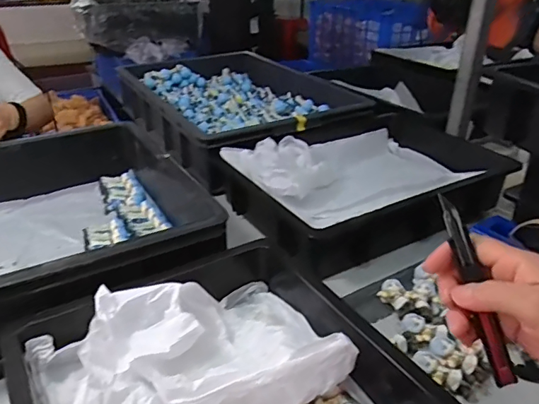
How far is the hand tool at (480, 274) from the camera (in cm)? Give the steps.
Edges: (443, 195), (501, 387)
Physical size parallel to the image plane ≈ 14.6 cm
Size in pixels = √((501 - 443)² + (387 - 195)²) = 201 px
Focal length ≈ 470 px
Distance from the camera = focal length · physical size / size in pixels = 470 · 14.6 / 201 = 34.1 cm
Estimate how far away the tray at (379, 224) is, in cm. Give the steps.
Edges: (219, 165), (520, 167)
Physical size parallel to the image plane ≈ 52.1 cm
Size in pixels = √((520 - 219)² + (167 - 165)²) = 301 px
Distance from the camera = focal length · physical size / size in pixels = 470 · 52.1 / 301 = 81.4 cm
